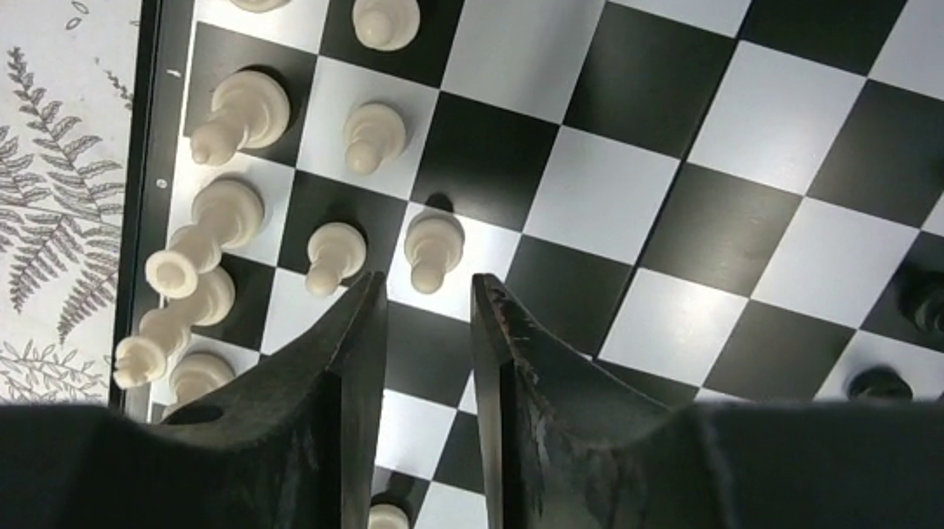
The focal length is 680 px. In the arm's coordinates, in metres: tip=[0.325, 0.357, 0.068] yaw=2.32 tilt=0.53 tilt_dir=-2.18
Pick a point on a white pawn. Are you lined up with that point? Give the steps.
White pawn: at (431, 247)
Going straight down, the gripper lands at: (436, 249)
Error right in the picture: about -0.002 m
Error up in the picture: about -0.002 m
Picture right, in the arm's axes = (cos(yaw), sin(yaw)) = (cos(2.32), sin(2.32)) = (-0.681, 0.732)
Picture up, in the arm's axes = (-sin(yaw), cos(yaw)) = (-0.732, -0.681)
Move = error right * picture right + error up * picture up = -0.002 * (-0.681, 0.732) + (-0.002) * (-0.732, -0.681) = (0.003, 0.000) m
New position = tip + move = (0.325, 0.357) + (0.003, 0.000) = (0.328, 0.357) m
Length of the move = sqrt(0.003^2 + 0.000^2) = 0.003 m
Lined up (within 0.02 m)? 0.003 < 0.02, so yes
